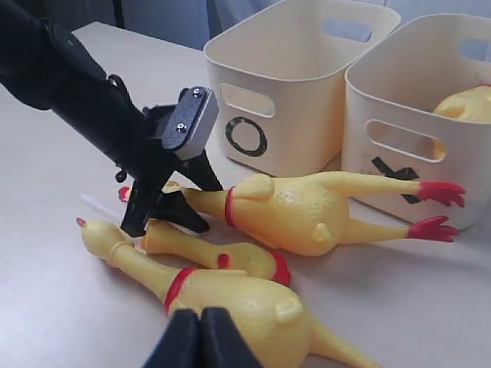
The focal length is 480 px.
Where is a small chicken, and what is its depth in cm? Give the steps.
Position in the image: (300, 215)
Opposite edges: (321, 173), (324, 254)
Span in the image = sqrt((324 - 321)^2 + (254 - 173)^2) = 81 px
Physical span ≈ 8.0 cm
Depth = focal length * physical span / span in the image = 480 * 8.0 / 81 = 47.4 cm
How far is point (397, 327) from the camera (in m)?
0.440
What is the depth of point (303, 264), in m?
0.507
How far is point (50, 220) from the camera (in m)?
0.602
